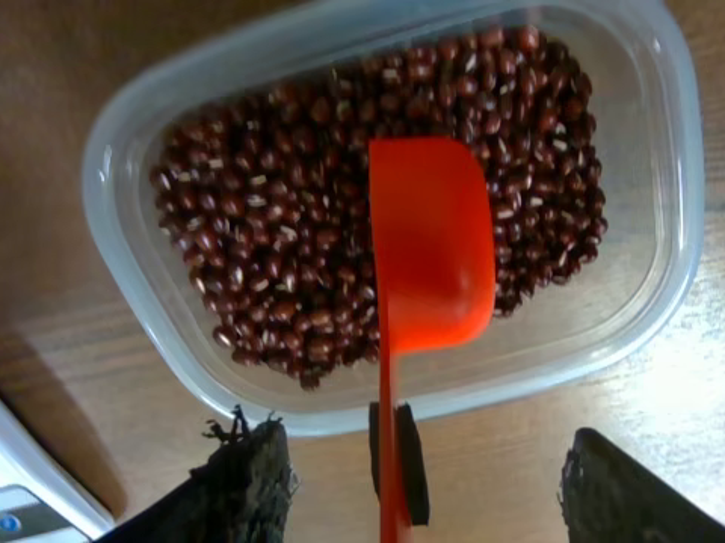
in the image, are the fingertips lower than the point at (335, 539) No.
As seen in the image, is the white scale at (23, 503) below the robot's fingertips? Yes.
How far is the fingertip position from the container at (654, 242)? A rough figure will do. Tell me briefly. approx 4 inches
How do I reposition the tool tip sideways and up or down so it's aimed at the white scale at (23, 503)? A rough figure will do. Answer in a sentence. Shift 8 inches left and 5 inches down.
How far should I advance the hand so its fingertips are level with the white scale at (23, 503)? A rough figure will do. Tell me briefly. About 4 inches along the axis.
